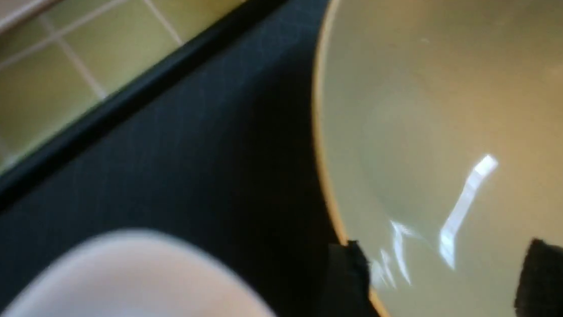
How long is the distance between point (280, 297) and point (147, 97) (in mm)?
122

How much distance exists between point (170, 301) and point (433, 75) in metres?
0.202

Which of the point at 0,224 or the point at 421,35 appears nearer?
the point at 0,224

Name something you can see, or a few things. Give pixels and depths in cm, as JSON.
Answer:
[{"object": "bowl", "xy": [453, 104], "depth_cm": 29.2}]

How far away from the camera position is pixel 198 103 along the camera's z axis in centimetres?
23.8

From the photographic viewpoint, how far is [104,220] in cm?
20.5

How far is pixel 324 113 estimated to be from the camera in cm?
17.4

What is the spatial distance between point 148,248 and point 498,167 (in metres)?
0.220

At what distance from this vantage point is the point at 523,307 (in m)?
0.118

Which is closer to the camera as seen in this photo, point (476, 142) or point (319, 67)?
point (319, 67)

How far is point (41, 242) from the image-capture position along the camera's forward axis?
0.192 m

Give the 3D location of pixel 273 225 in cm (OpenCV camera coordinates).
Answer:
(-0.4, 3.6, 24.3)

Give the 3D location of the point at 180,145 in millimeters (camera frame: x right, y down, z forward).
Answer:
(-51, -6, 229)

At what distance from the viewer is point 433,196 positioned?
279mm

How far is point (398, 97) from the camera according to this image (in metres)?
0.279

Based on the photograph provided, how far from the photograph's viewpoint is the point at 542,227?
0.273 metres

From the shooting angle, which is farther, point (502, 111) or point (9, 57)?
point (502, 111)

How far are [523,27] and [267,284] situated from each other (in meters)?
0.213
